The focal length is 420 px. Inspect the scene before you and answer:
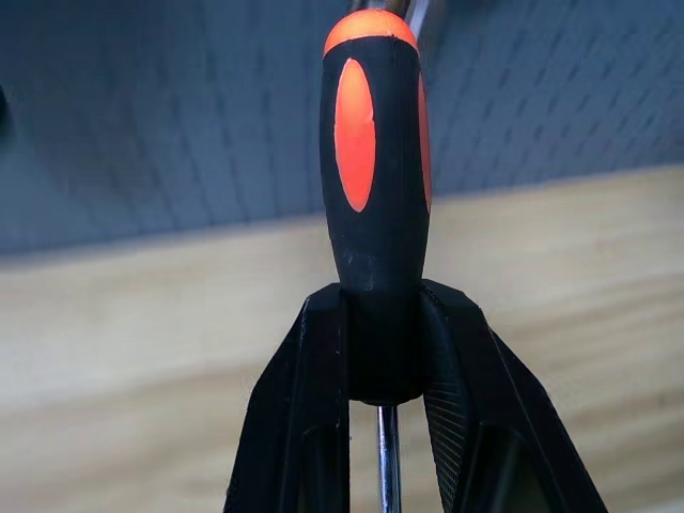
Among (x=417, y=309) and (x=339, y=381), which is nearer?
(x=339, y=381)

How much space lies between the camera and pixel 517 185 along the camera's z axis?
0.355m

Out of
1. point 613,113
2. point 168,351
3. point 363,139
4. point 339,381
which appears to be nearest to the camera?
point 339,381

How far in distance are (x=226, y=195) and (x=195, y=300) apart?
8.0cm

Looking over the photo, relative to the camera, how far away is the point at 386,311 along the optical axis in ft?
0.286

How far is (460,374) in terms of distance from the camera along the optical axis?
6.7 centimetres

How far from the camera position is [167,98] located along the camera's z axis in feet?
0.757

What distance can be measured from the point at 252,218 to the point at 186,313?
0.092m

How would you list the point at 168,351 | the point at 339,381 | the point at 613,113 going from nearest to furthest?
1. the point at 339,381
2. the point at 168,351
3. the point at 613,113

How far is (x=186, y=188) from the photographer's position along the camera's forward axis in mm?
293

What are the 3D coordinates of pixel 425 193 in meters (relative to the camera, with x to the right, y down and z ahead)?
(0.018, -0.014, 0.090)

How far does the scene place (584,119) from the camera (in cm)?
31.1

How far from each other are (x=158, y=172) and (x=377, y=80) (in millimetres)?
233

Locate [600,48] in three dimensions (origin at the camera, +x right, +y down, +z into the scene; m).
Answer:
(0.159, -0.130, 0.257)

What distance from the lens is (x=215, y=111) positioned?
0.806 feet

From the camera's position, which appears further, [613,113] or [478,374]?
[613,113]

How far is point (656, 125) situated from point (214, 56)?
33.5cm

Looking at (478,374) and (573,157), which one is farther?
(573,157)

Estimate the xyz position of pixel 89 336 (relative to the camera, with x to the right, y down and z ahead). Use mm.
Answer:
(-156, 48, 258)

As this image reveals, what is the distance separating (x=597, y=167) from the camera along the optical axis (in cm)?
35.8

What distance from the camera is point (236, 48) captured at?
214 mm

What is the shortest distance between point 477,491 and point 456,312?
0.030 metres

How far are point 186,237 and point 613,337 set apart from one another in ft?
0.969
